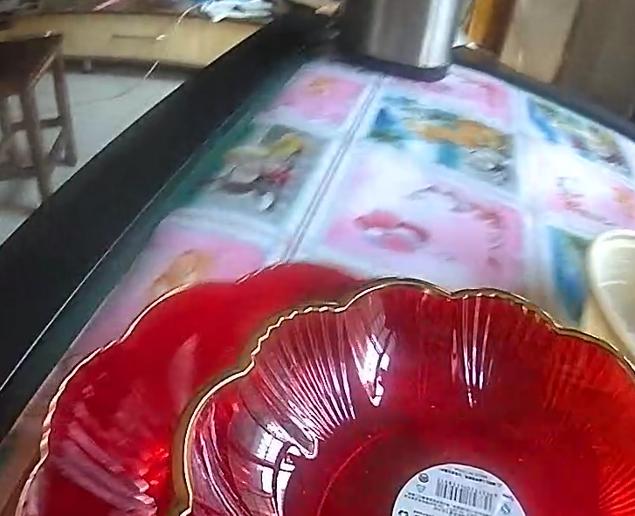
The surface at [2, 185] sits 153.5 cm from the camera.
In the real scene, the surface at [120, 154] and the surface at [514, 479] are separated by 30.8 cm, point to point.
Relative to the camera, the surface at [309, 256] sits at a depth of 29.4 cm.
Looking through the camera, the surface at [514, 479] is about 14.7 cm away.
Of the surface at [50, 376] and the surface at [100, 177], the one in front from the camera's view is the surface at [50, 376].
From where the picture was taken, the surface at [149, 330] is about 17.5 cm away.
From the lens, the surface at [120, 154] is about 34.6 cm away.
